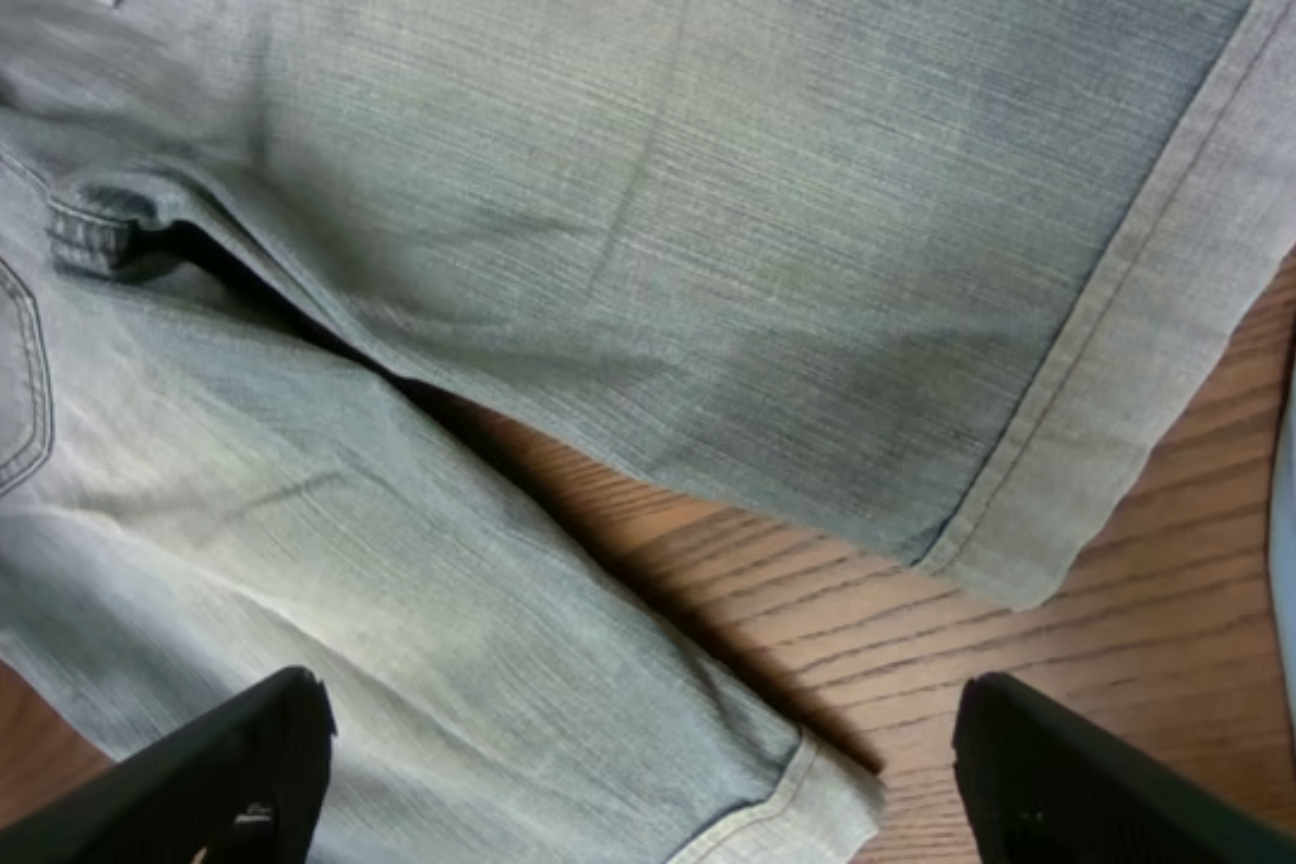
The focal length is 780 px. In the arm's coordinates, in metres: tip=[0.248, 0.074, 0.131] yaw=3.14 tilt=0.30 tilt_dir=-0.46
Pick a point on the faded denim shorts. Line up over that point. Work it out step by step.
Faded denim shorts: pixel (843, 250)
Going straight down, the gripper lands at: (776, 412)
Error right in the image ≈ 0.016 m
Error up in the image ≈ 0.045 m
Image right, in the arm's axes = (cos(yaw), sin(yaw)) = (cos(3.14), sin(3.14)) = (-1.000, 0.002)
Image up, in the arm's axes = (-sin(yaw), cos(yaw)) = (-0.002, -1.000)
Move = error right × image right + error up × image up = 0.016 × (-1.000, 0.002) + 0.045 × (-0.002, -1.000) = (-0.016, -0.045) m
Goal = tip + move = (0.248, 0.074) + (-0.016, -0.045) = (0.232, 0.029) m
Length of the move = √((-0.016)² + (-0.045)²) = 0.048 m
Already lined up (within 0.02 m)? 0.048 ≥ 0.02, so no
